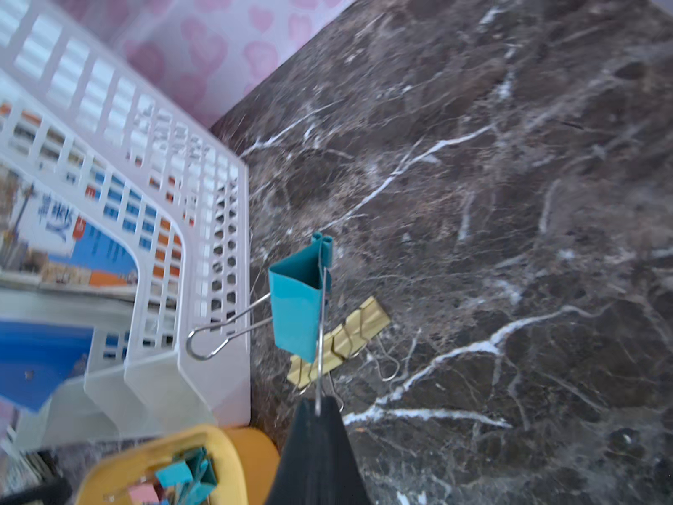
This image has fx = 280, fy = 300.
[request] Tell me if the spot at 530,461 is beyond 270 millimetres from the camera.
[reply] No
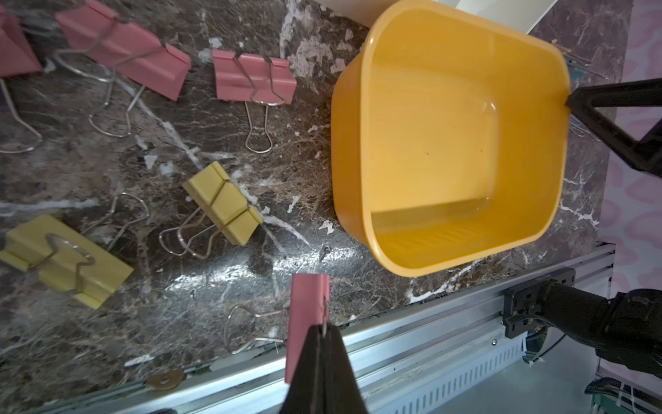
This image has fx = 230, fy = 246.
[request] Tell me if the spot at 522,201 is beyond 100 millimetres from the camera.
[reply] Yes
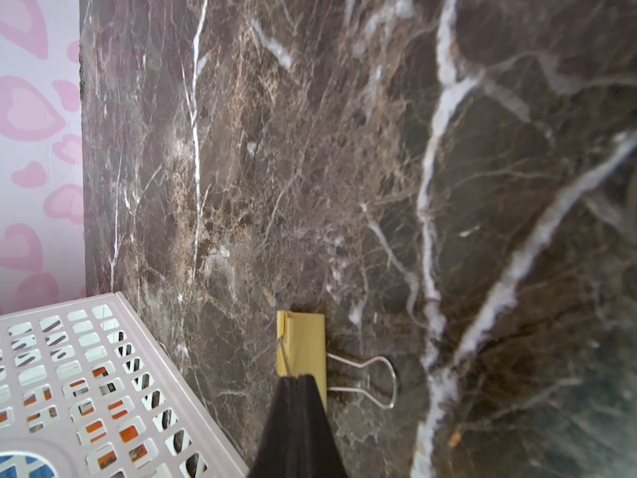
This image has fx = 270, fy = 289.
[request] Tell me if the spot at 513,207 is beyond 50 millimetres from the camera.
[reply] Yes
